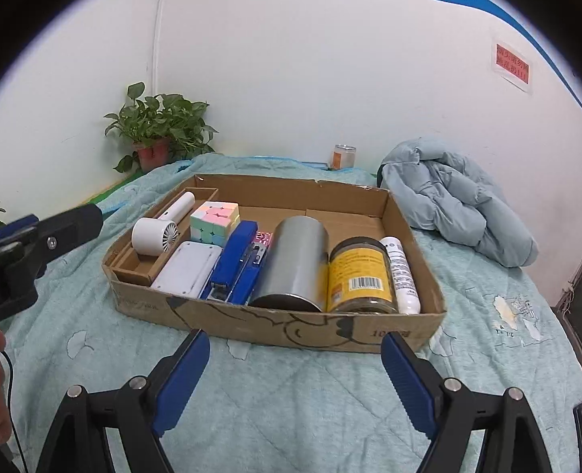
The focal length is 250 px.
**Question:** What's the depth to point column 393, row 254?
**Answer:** 344 millimetres

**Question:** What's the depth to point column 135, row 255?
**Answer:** 315 millimetres

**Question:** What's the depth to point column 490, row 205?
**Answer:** 424 millimetres

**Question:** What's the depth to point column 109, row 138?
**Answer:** 734 millimetres

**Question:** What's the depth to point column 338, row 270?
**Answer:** 277 millimetres

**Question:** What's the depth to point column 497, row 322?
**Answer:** 281 millimetres

